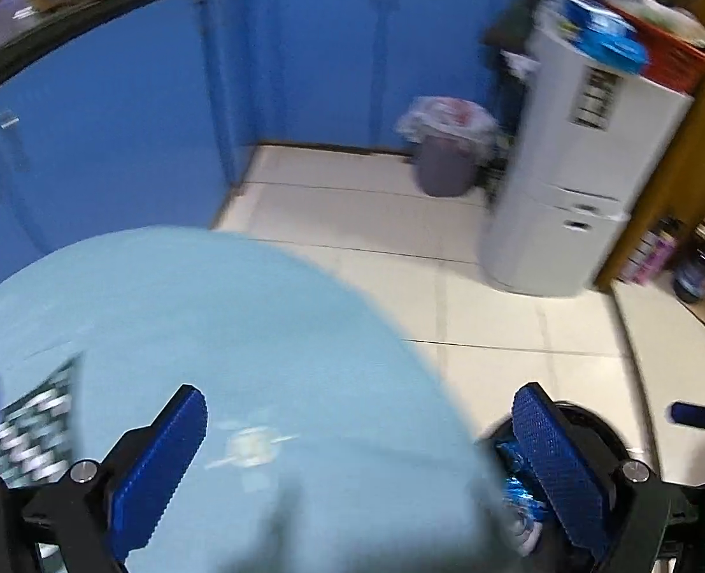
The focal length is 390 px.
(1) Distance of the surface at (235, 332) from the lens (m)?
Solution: approx. 0.263 m
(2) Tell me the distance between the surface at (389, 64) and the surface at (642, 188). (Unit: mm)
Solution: approx. 918 mm
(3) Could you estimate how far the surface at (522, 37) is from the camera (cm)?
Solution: approx. 95.2 cm
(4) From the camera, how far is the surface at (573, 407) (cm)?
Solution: approx. 37.6 cm
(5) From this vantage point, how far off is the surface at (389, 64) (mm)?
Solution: approx. 1215 mm
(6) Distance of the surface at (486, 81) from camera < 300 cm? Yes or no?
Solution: yes
